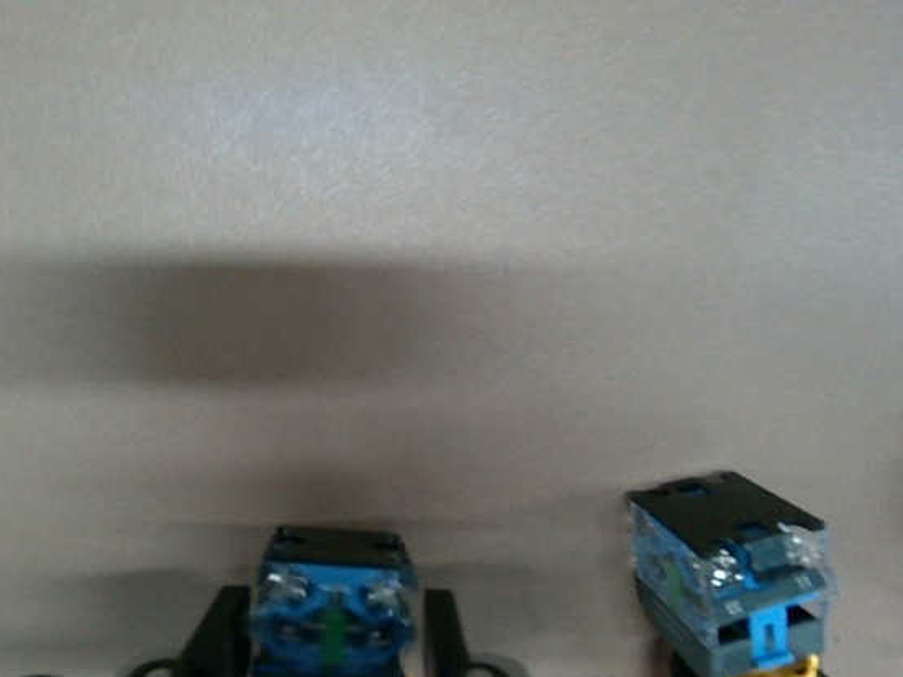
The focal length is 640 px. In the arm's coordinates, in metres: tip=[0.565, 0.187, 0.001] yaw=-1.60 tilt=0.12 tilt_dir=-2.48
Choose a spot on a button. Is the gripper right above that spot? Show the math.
Button: pixel (333, 630)
Where the gripper would land: (340, 626)
Gap right in the picture ≈ -0.001 m
Gap up in the picture ≈ 0.014 m
Picture right, in the arm's axes = (cos(yaw), sin(yaw)) = (cos(-1.60), sin(-1.60)) = (-0.029, -1.000)
Picture up, in the arm's axes = (-sin(yaw), cos(yaw)) = (1.000, -0.029)
Move = gap right × picture right + gap up × picture up = -0.001 × (-0.029, -1.000) + 0.014 × (1.000, -0.029) = (0.014, 0.001) m
Target = tip + move = (0.565, 0.187) + (0.014, 0.001) = (0.579, 0.188) m
Distance to move = √(0.014² + 0.001²) = 0.014 m
Lined up (within 0.02 m)? 0.014 < 0.02, so yes
